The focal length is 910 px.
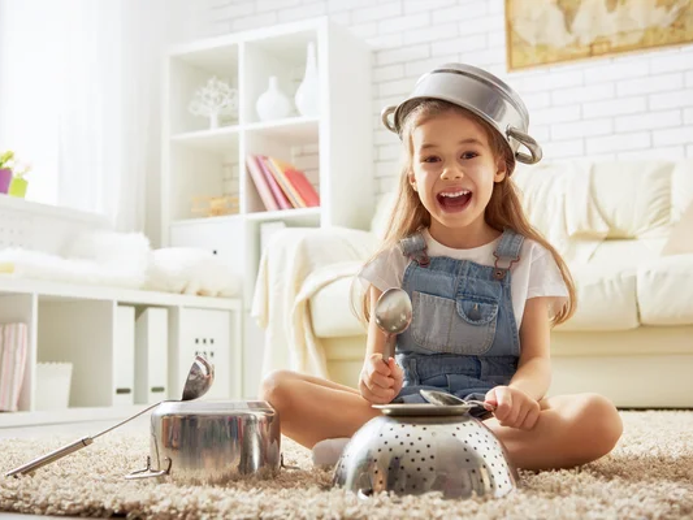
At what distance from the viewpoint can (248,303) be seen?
3555mm

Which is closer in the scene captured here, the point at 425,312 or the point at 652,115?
the point at 425,312

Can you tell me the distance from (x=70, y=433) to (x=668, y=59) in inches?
99.7

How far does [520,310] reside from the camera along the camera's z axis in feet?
4.35

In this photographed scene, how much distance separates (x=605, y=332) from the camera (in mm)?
2522

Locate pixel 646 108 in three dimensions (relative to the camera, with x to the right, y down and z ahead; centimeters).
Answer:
(112, -57, 343)

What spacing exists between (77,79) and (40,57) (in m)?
0.17

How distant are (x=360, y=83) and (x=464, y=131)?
259 centimetres

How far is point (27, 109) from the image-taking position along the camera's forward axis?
357cm

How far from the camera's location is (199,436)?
1.03 meters

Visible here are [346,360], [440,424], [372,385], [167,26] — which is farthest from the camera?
[167,26]

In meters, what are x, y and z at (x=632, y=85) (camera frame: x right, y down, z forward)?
(1.08, -0.66, 3.45)

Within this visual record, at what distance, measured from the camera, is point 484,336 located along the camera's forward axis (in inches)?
51.3

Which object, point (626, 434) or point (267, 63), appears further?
point (267, 63)

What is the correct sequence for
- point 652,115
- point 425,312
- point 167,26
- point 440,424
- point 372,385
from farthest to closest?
1. point 167,26
2. point 652,115
3. point 425,312
4. point 372,385
5. point 440,424

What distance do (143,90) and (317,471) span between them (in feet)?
10.1

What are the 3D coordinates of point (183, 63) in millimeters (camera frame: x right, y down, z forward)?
(-713, -865, 3993)

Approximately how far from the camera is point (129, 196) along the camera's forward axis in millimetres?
3748

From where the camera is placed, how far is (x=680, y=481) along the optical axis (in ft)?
3.37

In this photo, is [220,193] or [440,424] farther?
[220,193]

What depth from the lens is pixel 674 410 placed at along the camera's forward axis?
251 centimetres

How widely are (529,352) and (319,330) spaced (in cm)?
148

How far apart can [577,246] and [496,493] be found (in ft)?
7.64
